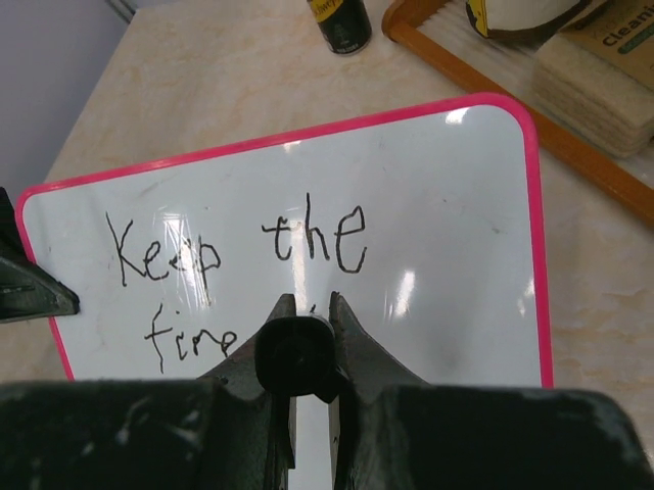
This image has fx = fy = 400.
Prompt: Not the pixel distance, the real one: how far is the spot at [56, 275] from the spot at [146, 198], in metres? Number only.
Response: 0.105

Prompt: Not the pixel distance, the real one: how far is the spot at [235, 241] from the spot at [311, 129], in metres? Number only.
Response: 0.083

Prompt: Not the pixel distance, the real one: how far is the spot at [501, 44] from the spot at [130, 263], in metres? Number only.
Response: 0.395

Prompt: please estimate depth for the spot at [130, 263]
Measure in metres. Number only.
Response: 0.276

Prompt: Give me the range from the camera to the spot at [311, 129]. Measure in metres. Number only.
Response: 0.222

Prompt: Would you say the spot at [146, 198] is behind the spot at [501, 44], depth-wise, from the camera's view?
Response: nope

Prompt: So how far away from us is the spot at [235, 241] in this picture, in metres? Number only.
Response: 0.249

